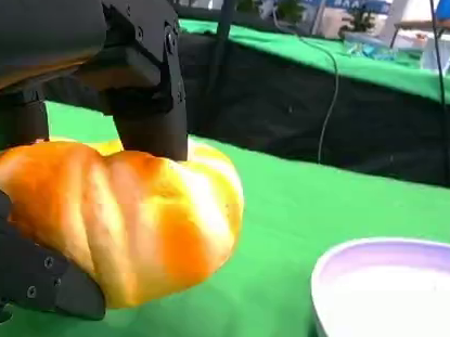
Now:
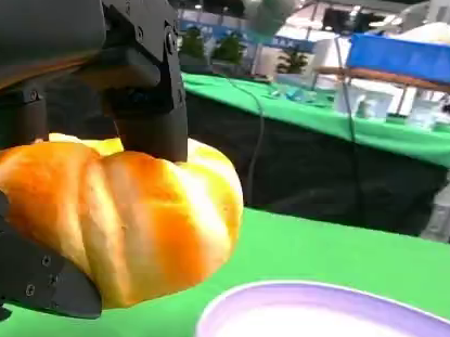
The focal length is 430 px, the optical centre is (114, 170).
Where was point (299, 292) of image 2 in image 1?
[420, 249]
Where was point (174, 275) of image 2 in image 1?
moved
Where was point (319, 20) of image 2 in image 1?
out of view
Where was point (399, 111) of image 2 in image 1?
out of view
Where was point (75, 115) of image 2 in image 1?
hidden
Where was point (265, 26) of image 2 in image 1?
out of view
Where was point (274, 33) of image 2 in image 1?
out of view
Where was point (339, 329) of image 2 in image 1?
out of view
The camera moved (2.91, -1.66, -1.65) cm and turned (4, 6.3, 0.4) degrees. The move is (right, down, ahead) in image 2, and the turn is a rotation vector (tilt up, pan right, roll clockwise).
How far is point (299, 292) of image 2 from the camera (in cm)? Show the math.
In image 1: (420, 249)
Lens distortion: too large to triangulate
Depth ≈ 26.8 cm
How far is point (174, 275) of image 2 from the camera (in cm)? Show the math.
In image 1: it moved, so can't triangulate
Depth ≈ 12.7 cm
